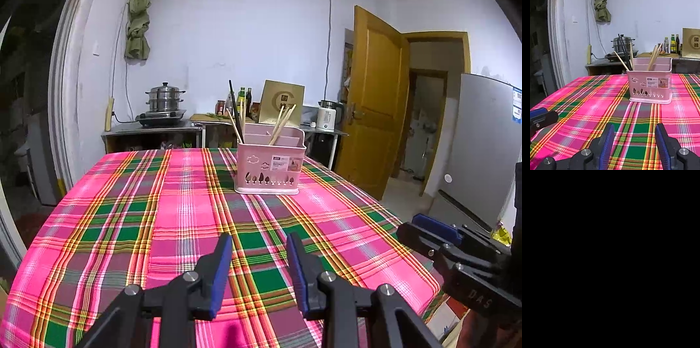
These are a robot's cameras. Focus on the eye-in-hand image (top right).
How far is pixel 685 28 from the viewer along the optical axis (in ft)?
3.498

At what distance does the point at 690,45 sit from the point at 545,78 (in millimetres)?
2116

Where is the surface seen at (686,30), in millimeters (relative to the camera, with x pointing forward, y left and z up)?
(1068, -685, 560)

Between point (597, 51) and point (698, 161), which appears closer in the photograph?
point (698, 161)

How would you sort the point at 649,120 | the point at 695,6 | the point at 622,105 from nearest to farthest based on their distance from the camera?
the point at 649,120, the point at 622,105, the point at 695,6

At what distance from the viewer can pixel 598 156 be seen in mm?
73

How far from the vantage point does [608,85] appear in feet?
2.141

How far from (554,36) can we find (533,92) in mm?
2166

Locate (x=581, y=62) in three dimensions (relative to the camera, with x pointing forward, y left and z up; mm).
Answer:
(1521, 404, 267)

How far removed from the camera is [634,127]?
30.9 cm

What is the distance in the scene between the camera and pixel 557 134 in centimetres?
31.9

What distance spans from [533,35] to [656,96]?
3218 mm

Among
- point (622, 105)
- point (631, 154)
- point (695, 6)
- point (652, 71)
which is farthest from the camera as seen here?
point (695, 6)

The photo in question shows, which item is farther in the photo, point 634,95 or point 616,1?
point 616,1

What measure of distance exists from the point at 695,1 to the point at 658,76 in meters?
1.638

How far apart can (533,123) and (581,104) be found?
0.344 metres

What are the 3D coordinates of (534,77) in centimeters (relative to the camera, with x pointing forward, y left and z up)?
(269.8, 194.3, 20.2)

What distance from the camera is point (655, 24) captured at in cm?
155.6

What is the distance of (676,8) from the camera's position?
1362 millimetres

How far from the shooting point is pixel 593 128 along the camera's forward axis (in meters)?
0.333

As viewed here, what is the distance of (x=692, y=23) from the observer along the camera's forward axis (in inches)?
52.54

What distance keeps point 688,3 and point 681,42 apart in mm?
582
